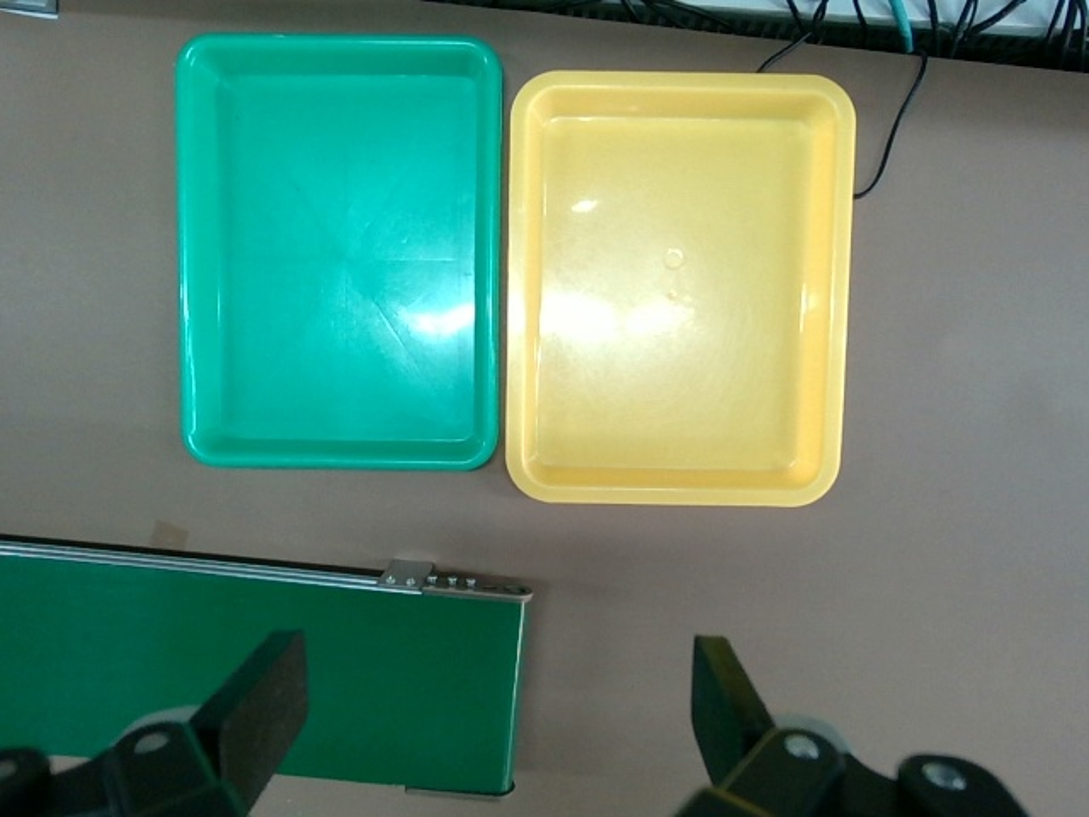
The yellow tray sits 537 mm from the camera.
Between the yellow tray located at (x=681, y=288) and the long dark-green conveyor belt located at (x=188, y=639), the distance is 467 mm.
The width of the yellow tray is 266 mm.
